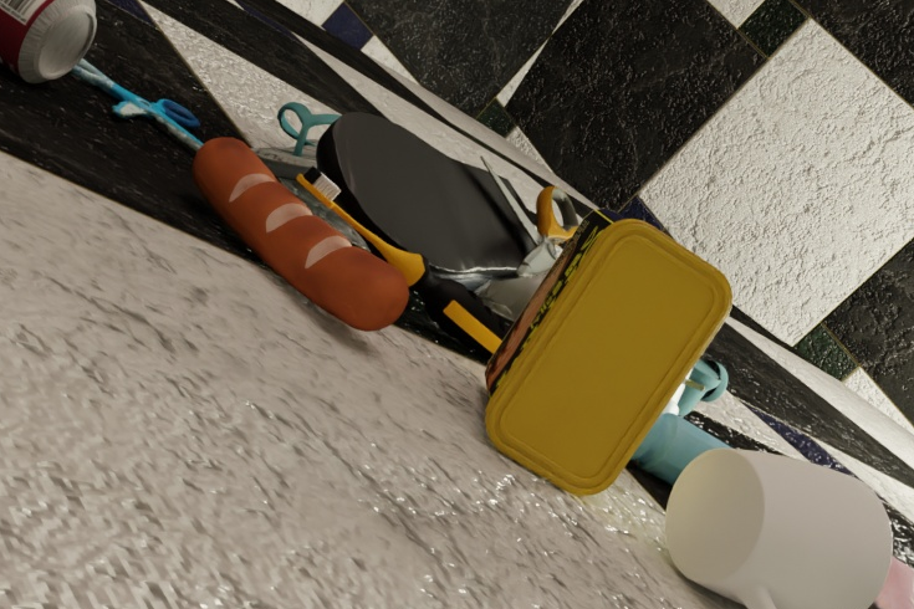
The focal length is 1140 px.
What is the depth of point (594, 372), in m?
0.58
